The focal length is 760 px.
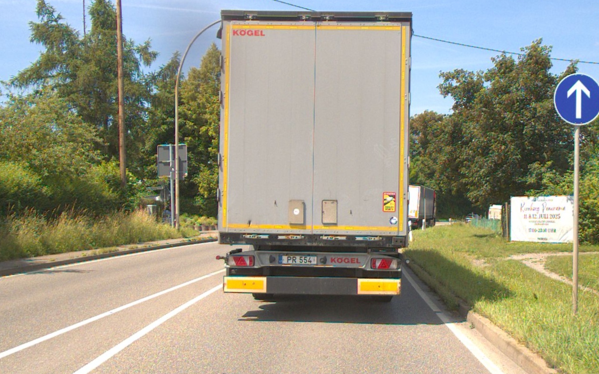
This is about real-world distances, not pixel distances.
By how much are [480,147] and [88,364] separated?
97.7ft

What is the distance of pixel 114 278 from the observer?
15948mm

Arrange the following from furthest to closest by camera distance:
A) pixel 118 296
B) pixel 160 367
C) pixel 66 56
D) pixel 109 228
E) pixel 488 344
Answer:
1. pixel 66 56
2. pixel 109 228
3. pixel 118 296
4. pixel 488 344
5. pixel 160 367

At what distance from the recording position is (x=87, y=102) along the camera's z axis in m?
38.2

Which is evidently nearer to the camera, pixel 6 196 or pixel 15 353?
pixel 15 353

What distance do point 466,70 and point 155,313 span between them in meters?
34.7

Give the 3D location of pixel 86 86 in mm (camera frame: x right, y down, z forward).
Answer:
(-9978, -4479, 36328)

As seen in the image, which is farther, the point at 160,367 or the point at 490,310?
the point at 490,310

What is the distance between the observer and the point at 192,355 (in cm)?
786

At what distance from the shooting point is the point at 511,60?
1443 inches

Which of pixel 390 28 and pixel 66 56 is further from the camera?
pixel 66 56

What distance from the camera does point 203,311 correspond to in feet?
36.6

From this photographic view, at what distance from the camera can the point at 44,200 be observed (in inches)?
940

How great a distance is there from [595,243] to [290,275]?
20623mm

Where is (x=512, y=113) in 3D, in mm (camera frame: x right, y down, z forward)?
(9417, -3085, 33427)

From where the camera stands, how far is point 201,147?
60351mm

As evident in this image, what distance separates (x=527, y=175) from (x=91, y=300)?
1000 inches

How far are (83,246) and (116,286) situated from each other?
9848mm

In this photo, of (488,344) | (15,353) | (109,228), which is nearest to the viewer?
(15,353)

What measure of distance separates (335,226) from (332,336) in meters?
1.52

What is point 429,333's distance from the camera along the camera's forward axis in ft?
31.0

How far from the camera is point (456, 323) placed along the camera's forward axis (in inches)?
404

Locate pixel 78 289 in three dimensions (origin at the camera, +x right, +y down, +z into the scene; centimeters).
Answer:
(-397, 177, 1388)
